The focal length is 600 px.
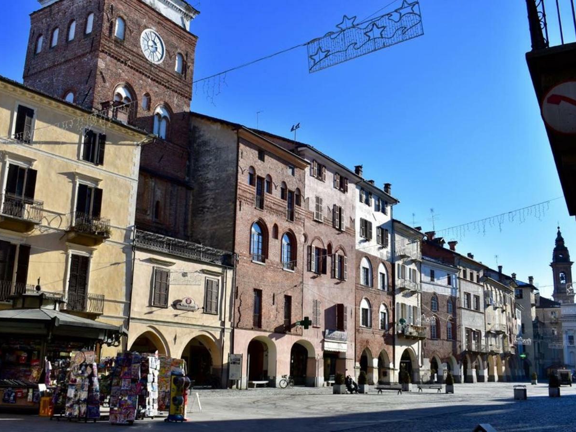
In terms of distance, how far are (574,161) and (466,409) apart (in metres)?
21.4

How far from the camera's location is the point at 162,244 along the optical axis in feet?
102

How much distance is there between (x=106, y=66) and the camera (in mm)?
34443

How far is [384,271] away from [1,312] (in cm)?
3703

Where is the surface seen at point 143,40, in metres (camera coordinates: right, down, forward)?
(-8.98, -10.95, 37.39)

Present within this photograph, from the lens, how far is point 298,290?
132 feet

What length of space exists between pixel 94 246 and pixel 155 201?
8454mm

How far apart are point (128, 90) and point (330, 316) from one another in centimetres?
2078

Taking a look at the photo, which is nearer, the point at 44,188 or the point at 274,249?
the point at 44,188

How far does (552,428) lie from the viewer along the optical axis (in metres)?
18.1

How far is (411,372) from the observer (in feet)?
179

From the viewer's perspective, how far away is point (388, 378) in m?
49.3

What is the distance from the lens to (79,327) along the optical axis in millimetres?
18854

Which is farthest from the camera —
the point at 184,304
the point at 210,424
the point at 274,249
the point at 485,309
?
the point at 485,309

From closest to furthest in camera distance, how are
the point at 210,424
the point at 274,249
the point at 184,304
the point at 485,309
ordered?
1. the point at 210,424
2. the point at 184,304
3. the point at 274,249
4. the point at 485,309

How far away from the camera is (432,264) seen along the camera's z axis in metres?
59.2

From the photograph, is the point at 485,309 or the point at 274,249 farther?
the point at 485,309

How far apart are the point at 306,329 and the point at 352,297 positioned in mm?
7172

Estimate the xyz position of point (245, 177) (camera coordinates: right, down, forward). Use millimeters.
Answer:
(-2619, -2353, 37080)

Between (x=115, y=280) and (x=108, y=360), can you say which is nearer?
(x=108, y=360)

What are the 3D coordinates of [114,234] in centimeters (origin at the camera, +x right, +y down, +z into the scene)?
(-818, 87, 2830)

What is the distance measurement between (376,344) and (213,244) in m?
18.7

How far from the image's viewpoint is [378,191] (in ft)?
170
